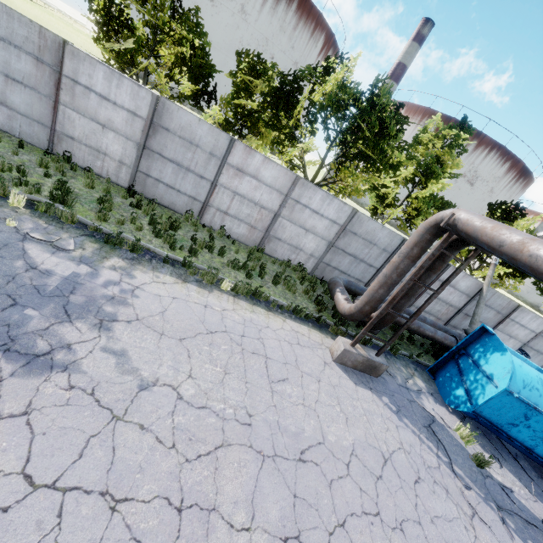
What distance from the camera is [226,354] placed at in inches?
250

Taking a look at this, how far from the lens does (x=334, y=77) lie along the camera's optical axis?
1168 cm

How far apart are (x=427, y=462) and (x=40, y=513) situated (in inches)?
303

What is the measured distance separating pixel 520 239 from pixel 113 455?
7.58m

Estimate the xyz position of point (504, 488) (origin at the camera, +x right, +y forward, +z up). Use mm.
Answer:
(6316, 7363, -5879)

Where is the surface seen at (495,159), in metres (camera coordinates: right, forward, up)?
(58.79, 71.12, 29.45)

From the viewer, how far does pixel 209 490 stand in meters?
3.98

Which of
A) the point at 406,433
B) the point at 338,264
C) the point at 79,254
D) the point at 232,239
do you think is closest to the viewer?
the point at 79,254

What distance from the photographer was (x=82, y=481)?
339 centimetres

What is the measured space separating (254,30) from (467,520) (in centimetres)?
7632

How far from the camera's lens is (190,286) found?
779cm

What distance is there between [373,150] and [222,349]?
12.2 m

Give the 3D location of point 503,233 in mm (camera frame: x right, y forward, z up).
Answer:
(4554, 5328, 741)

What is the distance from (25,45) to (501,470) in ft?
64.2

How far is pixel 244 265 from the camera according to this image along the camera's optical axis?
33.1 feet

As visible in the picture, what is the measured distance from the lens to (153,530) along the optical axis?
3354 mm

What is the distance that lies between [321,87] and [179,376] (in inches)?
508

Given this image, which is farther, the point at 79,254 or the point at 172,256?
the point at 172,256

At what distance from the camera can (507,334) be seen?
52.9 feet

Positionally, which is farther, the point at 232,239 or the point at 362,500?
the point at 232,239

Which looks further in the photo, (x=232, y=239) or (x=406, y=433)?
(x=232, y=239)

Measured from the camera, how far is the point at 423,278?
7930mm

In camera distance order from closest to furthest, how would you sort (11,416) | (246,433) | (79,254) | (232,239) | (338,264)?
1. (11,416)
2. (246,433)
3. (79,254)
4. (232,239)
5. (338,264)
